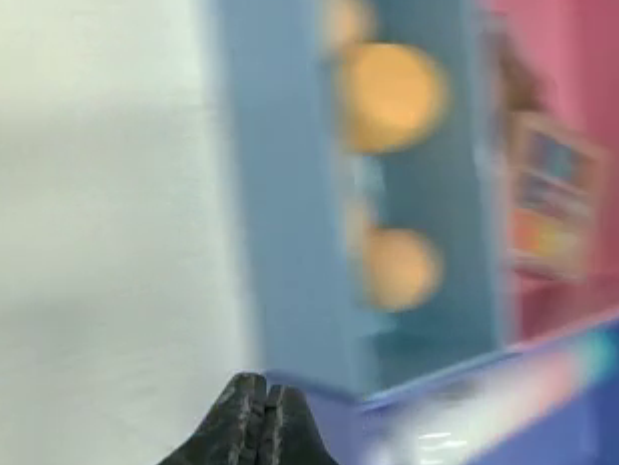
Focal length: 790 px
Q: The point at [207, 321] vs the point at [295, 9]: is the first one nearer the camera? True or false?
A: False
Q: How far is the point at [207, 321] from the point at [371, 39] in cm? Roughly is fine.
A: About 14 centimeters
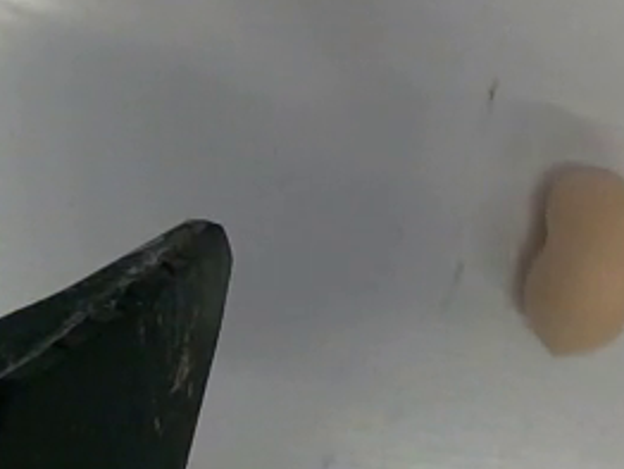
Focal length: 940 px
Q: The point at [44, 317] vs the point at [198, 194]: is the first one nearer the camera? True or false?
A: True
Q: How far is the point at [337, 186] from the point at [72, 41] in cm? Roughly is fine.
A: About 8 centimeters
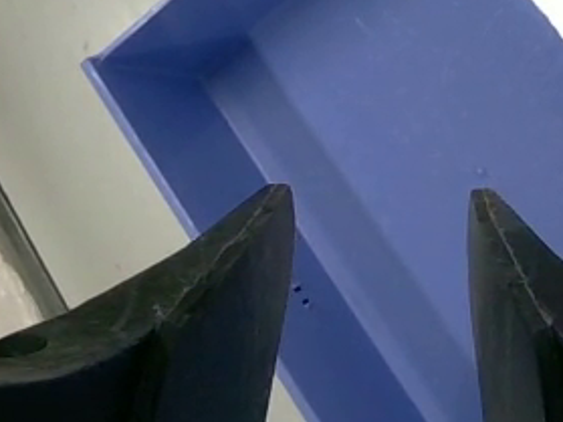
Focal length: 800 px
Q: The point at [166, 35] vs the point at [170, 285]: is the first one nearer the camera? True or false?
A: False
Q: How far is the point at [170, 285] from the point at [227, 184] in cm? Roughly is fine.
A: About 22 centimeters
